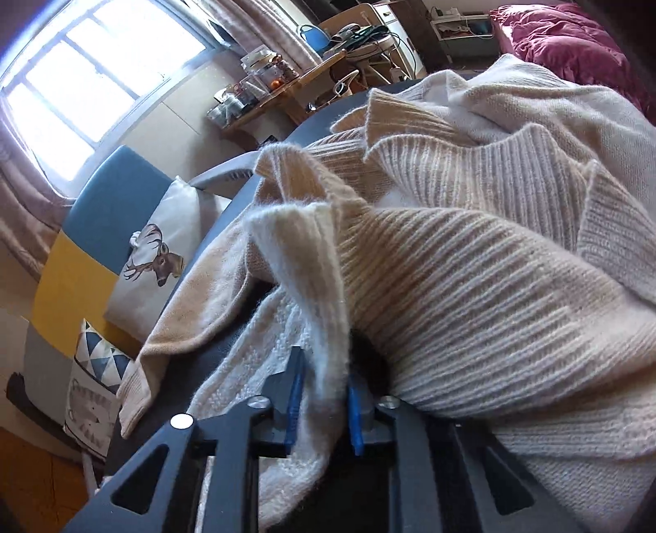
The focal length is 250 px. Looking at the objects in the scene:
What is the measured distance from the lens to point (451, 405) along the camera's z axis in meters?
0.06

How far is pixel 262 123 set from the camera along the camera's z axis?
1110 mm

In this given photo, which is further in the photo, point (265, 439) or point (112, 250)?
point (112, 250)

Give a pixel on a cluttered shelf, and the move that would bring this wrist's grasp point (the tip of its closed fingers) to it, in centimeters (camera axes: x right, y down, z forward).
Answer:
[262,90], offset (-25.4, -85.1, 66.7)

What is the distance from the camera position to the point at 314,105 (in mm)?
904

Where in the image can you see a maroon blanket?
(565,37)

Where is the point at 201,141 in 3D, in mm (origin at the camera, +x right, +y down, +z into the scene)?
(-593, -697, 970)

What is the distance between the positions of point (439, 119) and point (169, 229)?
0.71m

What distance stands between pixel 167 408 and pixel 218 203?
0.62 meters

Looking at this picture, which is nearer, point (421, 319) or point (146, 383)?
point (421, 319)

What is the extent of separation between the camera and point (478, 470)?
42mm

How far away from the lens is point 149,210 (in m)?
0.67

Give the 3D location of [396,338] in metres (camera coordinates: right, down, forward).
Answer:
(0.026, 0.019, 0.087)

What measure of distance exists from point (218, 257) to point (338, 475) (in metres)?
0.22

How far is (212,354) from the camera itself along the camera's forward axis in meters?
0.19

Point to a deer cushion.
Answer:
[151,262]

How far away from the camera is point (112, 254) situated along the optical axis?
1.996 feet

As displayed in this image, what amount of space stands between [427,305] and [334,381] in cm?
4.6

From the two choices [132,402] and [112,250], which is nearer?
[132,402]

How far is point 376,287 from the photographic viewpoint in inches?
3.53
